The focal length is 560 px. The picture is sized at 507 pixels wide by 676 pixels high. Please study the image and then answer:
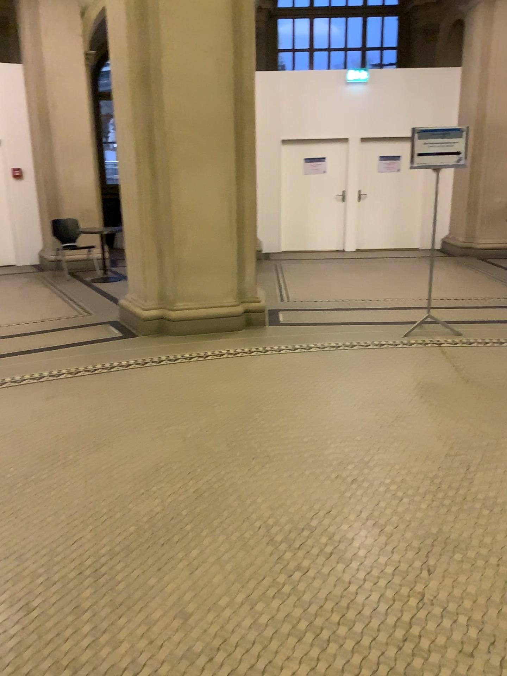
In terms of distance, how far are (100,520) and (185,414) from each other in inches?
43.8

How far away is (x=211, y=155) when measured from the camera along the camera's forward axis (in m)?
4.87

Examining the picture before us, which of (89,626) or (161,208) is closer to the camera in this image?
(89,626)

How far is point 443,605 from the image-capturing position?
185 cm

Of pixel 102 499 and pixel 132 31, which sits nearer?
pixel 102 499

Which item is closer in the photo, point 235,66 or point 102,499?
point 102,499

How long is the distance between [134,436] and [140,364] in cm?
123

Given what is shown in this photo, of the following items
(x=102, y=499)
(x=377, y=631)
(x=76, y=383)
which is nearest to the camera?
(x=377, y=631)

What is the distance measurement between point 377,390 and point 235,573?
1.96 m

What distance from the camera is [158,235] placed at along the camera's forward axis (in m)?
4.95

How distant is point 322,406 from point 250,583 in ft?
5.30

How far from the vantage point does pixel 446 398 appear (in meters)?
3.56

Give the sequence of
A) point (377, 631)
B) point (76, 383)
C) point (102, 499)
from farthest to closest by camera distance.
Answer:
1. point (76, 383)
2. point (102, 499)
3. point (377, 631)

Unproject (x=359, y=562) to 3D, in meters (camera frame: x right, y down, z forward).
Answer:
(0.39, 0.85, 2.07)

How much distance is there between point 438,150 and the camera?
4.78 metres

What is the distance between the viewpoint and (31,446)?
3.00 metres

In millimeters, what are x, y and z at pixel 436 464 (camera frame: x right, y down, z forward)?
(895, 655, 2738)

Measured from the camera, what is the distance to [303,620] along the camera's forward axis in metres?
1.80

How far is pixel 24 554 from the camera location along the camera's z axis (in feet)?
7.02

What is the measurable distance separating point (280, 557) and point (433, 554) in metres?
0.57

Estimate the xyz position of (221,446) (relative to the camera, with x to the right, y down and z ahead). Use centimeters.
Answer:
(-16, 62, 299)

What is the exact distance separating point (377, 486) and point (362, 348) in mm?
2099

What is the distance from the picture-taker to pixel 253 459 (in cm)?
284
